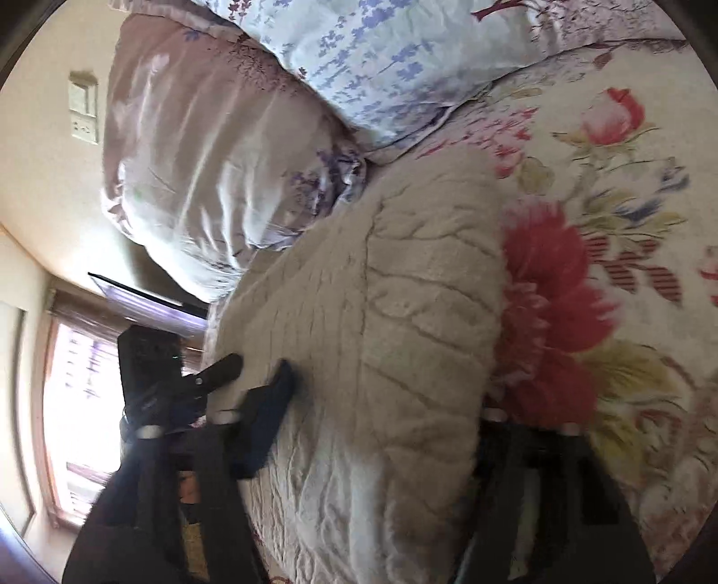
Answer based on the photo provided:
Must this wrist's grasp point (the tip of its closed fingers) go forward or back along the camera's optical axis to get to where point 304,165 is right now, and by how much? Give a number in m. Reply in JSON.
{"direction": "forward", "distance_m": 0.089}

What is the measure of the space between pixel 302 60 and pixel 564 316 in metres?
0.220

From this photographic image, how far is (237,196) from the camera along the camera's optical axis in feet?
0.792

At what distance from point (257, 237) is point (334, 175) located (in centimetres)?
11.7

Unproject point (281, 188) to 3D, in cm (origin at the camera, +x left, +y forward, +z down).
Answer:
(6.9, 22.8, -9.2)

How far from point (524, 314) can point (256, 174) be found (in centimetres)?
23.2

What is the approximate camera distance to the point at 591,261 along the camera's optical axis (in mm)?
76

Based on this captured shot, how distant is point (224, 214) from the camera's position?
26.8cm

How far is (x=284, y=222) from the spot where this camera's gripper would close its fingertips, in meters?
0.185

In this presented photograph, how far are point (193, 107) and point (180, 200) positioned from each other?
0.110 meters

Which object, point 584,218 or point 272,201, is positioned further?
point 272,201

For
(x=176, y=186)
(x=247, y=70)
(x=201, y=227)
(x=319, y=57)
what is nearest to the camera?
(x=319, y=57)

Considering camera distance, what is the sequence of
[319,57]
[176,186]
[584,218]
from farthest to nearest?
[176,186] → [319,57] → [584,218]

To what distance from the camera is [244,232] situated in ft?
0.928

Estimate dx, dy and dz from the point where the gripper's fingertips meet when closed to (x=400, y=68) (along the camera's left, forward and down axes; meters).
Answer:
(-0.025, 0.001, -0.176)

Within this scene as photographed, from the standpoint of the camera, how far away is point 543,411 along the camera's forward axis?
75 mm

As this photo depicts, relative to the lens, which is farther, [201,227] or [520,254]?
[201,227]

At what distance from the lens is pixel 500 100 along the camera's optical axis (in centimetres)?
12.8

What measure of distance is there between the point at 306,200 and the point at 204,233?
149mm

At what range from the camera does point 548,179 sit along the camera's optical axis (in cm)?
9.3

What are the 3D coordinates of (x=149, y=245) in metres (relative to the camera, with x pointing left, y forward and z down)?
(0.332, 0.342, -0.074)

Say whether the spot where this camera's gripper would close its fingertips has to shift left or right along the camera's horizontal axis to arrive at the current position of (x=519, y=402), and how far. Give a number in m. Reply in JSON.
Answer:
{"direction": "right", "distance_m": 0.058}

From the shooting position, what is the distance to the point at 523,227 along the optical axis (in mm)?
100

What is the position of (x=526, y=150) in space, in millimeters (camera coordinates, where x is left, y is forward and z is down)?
(-82, 104, -69)

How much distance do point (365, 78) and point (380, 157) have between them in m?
0.072

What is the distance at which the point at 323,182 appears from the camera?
227mm

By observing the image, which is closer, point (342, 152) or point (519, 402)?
point (519, 402)
